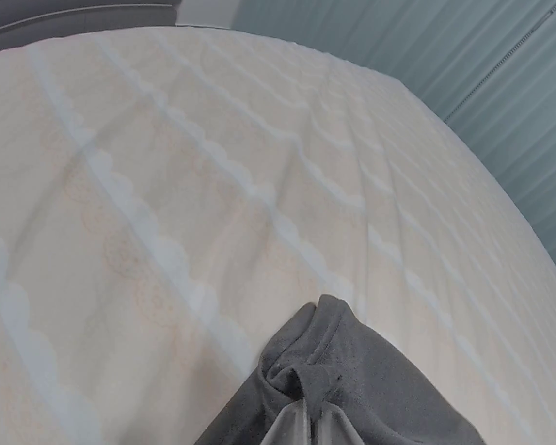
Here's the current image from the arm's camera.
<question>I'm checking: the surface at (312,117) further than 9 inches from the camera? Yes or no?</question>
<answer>yes</answer>
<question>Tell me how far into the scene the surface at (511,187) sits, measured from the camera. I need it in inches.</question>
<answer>41 inches</answer>
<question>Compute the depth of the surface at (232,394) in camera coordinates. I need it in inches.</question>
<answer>4 inches</answer>
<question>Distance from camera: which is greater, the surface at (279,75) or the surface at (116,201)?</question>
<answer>the surface at (279,75)</answer>
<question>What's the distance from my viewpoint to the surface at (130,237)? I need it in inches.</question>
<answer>5 inches</answer>
